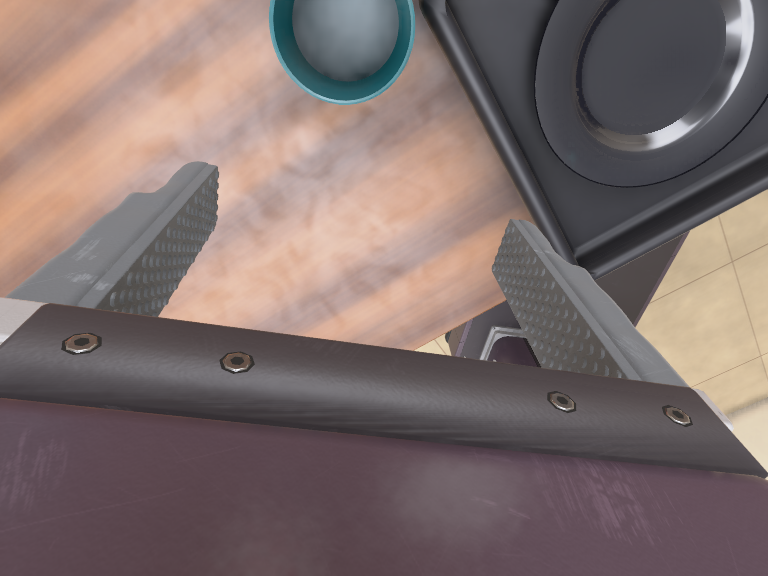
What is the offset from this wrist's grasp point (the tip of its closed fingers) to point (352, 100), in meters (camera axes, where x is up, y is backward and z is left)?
(0.071, -0.060, 0.009)

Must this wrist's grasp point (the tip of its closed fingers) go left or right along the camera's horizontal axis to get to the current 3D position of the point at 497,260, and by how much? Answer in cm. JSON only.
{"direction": "right", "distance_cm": 5.3}

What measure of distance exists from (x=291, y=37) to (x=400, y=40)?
6.5cm

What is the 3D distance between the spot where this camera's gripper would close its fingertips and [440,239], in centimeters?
19.8

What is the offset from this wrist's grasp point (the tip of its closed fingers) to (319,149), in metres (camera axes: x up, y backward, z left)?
(0.072, -0.151, 0.038)

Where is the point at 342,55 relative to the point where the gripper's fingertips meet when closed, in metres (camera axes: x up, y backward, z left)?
(0.123, -0.119, 0.019)

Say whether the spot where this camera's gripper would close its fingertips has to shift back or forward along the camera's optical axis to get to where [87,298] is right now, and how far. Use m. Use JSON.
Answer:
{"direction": "back", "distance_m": 0.093}

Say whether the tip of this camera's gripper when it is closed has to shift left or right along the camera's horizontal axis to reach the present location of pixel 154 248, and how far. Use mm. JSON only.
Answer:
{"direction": "left", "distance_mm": 49}

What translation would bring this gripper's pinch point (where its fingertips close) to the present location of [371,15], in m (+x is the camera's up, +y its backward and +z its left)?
(0.143, -0.108, 0.000)

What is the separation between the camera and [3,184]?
336 mm

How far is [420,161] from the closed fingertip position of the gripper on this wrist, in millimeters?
175

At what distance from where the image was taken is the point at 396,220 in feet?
1.197

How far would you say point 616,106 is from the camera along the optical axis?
317 millimetres

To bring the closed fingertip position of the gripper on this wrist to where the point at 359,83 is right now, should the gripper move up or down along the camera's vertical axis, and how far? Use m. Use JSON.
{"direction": "up", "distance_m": 0.102}

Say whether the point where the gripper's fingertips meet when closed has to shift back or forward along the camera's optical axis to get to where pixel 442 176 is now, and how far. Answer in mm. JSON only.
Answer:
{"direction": "forward", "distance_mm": 165}

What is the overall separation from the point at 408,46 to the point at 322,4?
91mm

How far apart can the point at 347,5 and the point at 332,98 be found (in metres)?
0.086

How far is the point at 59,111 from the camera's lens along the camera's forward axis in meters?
0.314

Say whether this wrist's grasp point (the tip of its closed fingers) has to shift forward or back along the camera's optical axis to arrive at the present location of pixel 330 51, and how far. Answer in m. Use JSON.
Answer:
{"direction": "forward", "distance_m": 0.117}

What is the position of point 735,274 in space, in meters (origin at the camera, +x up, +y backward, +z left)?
(0.037, -1.311, -0.975)
